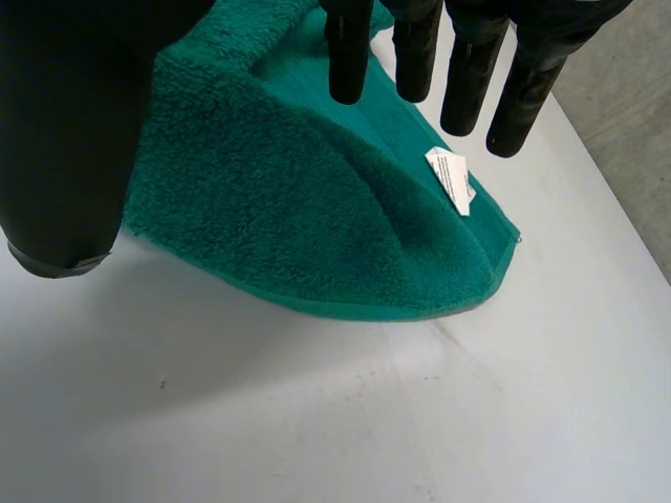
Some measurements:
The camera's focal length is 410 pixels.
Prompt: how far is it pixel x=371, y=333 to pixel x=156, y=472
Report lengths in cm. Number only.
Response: 10.2

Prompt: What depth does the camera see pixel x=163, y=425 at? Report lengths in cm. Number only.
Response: 12.5

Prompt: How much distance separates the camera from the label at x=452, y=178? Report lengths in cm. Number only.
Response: 28.3

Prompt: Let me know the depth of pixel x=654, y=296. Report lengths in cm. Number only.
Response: 47.6

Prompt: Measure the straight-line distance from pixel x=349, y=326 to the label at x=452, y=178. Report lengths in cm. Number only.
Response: 14.9

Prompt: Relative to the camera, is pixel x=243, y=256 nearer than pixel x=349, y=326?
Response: yes

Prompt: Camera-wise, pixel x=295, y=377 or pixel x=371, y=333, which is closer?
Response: pixel x=295, y=377

